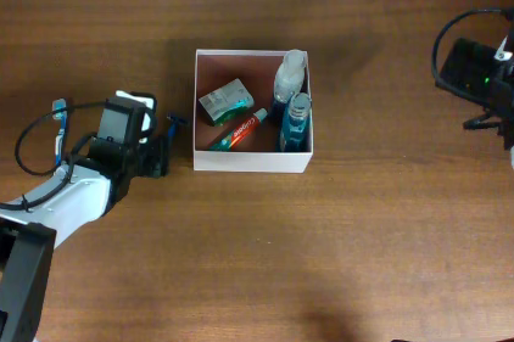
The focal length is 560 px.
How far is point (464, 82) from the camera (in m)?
0.67
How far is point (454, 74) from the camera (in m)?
0.69
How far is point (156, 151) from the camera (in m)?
0.84
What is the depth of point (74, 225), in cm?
59.4
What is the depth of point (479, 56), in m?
0.66
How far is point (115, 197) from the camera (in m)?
0.69
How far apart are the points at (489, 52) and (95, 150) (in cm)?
49.6
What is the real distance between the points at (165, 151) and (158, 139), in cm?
3.1
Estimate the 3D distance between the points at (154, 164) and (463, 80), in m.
0.44
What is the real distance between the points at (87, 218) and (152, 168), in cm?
23.5
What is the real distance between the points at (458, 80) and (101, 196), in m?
0.45
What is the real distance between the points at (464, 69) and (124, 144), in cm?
42.8
